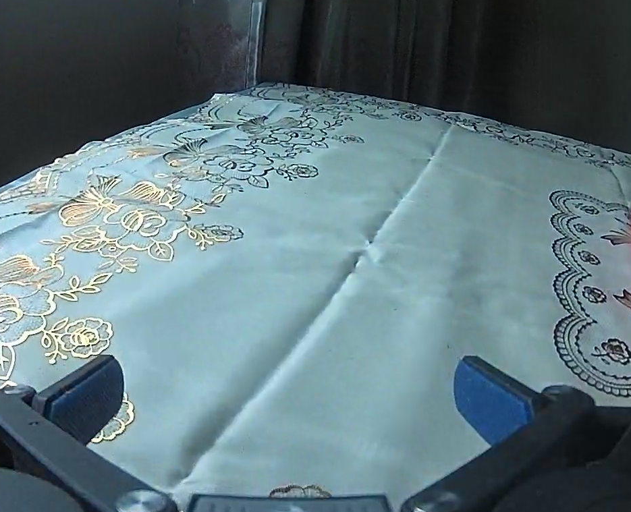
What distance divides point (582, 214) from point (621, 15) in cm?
96.7

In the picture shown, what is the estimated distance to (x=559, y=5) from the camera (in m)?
1.079

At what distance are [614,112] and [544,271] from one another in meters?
1.056

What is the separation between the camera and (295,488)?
0.514 feet

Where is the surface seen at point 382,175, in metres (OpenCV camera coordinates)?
(0.056, -0.066, 0.411)

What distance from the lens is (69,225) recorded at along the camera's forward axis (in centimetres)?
29.7

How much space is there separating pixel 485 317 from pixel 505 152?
308 mm

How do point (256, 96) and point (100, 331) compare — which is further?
point (256, 96)

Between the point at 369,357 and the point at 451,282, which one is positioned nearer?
the point at 369,357

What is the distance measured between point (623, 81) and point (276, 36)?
2.934 ft

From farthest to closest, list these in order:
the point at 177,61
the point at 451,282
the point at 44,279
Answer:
1. the point at 177,61
2. the point at 451,282
3. the point at 44,279

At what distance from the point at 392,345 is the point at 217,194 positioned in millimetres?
184

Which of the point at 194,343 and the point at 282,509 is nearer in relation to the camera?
the point at 282,509

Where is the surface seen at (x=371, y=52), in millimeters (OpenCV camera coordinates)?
(103, -362, 846)

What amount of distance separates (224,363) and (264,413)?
3.2 cm

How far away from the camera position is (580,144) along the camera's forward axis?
585mm

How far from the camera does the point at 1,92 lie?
631 mm

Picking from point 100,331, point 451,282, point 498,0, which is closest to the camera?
point 100,331

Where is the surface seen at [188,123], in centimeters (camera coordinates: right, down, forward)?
(-13.6, -14.3, 51.6)

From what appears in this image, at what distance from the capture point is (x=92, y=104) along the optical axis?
735 mm

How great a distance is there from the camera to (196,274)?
0.862ft

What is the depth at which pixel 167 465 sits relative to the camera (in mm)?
158

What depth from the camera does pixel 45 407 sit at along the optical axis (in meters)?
0.093
